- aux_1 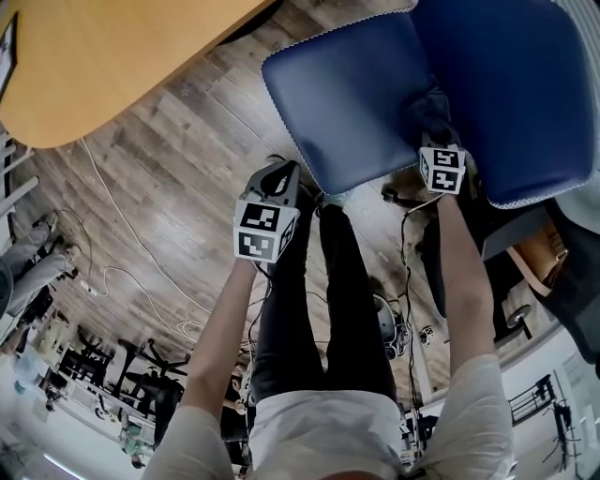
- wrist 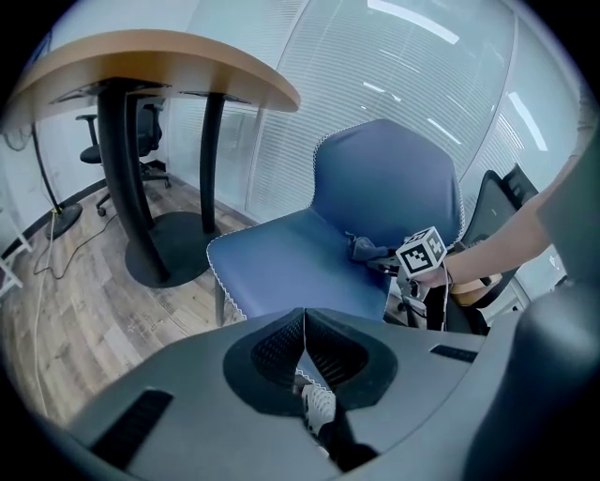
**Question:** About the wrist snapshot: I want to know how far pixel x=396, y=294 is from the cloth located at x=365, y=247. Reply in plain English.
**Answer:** Measured in 3D, the distance from pixel x=396, y=294 to the cloth located at x=365, y=247 is 837mm.

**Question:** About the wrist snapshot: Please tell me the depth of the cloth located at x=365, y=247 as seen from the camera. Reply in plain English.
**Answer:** The depth of the cloth located at x=365, y=247 is 359mm.

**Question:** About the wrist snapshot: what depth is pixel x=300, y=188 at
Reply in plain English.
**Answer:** The camera sees pixel x=300, y=188 at a depth of 769mm.

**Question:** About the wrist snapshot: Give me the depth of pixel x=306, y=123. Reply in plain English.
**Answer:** The range from the camera to pixel x=306, y=123 is 579mm.

